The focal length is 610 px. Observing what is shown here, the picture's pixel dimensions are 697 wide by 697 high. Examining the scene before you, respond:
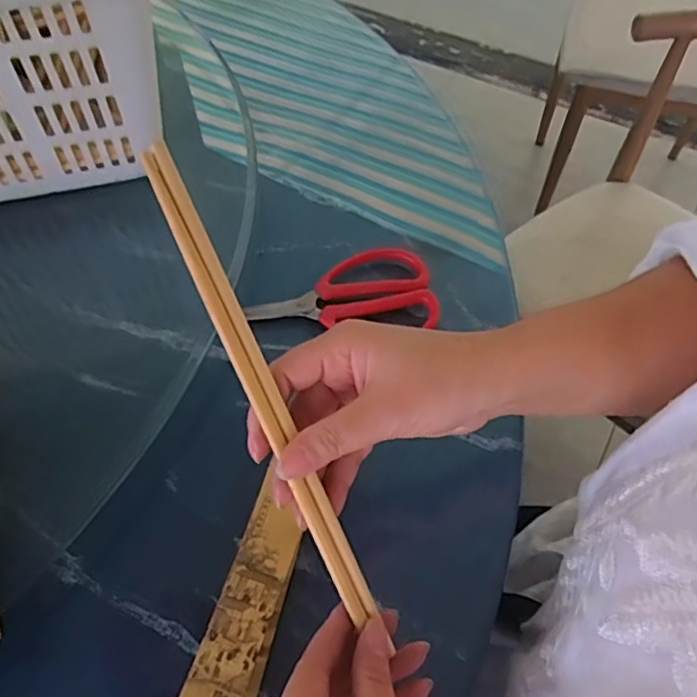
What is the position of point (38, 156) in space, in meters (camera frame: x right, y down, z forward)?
(-0.234, -0.144, 0.461)

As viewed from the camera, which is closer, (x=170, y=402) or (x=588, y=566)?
(x=588, y=566)

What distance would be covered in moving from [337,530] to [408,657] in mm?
74

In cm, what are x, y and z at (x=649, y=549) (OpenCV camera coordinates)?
(12.7, 8.5, 25.9)

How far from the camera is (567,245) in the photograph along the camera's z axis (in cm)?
93.5

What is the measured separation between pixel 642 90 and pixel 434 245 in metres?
0.985

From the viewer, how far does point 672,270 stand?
1.201 ft

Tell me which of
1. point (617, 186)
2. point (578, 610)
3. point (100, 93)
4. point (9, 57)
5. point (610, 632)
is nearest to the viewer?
point (610, 632)

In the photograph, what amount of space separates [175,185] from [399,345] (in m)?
0.125

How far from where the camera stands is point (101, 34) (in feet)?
1.278

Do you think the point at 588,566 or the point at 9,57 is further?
the point at 9,57

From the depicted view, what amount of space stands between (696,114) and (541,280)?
651mm

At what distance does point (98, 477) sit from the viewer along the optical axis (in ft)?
1.314

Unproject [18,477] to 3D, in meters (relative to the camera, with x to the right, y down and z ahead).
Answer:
(-0.214, 0.084, 0.398)

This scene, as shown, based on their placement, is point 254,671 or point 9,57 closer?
point 254,671

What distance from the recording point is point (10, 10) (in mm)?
363

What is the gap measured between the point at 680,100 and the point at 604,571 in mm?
1255

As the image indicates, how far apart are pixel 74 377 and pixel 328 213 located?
0.248m

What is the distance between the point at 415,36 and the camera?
2.287 metres

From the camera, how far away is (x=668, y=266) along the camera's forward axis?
0.369 m

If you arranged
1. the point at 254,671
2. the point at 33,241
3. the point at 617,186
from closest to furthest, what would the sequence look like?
the point at 254,671
the point at 33,241
the point at 617,186

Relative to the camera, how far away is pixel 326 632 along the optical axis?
0.283m

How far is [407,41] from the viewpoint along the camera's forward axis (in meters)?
2.224
